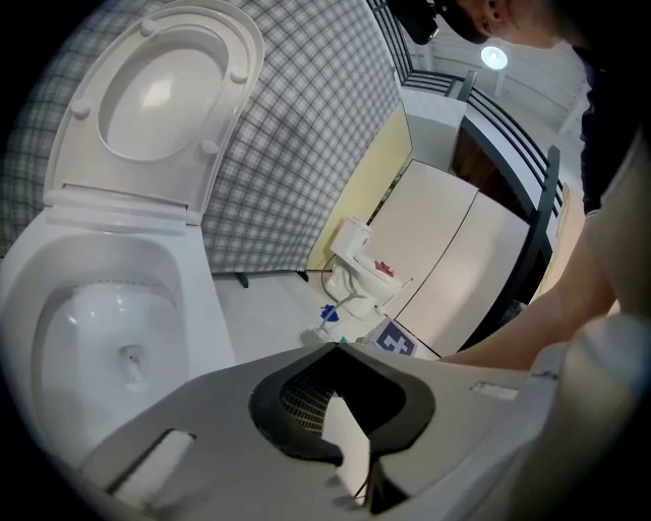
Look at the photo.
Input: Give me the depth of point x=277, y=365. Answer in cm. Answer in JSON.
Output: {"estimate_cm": 7.3}
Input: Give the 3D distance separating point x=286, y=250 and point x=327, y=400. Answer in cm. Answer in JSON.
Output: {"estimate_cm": 100.3}
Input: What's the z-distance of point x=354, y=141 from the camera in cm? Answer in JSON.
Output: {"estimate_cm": 85.5}
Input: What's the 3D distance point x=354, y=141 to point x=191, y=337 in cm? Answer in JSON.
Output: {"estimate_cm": 118.5}
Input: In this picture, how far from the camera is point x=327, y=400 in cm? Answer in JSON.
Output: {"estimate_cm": 8.7}
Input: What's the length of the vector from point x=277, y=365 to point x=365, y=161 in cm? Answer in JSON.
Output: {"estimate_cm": 133.0}
